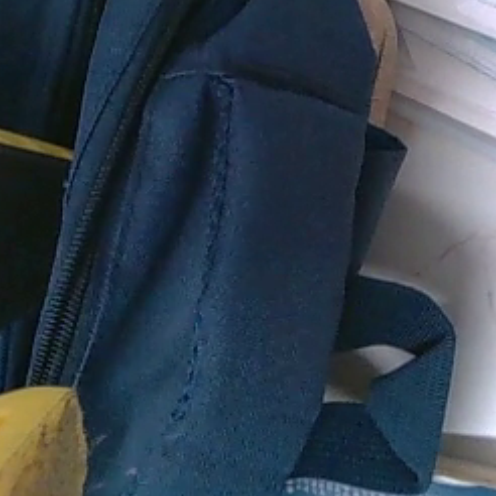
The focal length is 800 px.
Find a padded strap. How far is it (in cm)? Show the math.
Pixel: (380, 446)
Edge pixels: (360, 485), (412, 288)
Apparent size = √((412 − 360)² + (485 − 288)²) = 204 px
True size ≈ 6.2 cm
Depth = focal length × true size ÷ apparent size = 800 × 6.2 ÷ 204 = 24.3 cm
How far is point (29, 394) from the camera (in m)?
0.088
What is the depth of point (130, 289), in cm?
19.1
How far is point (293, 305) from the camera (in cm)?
19.4
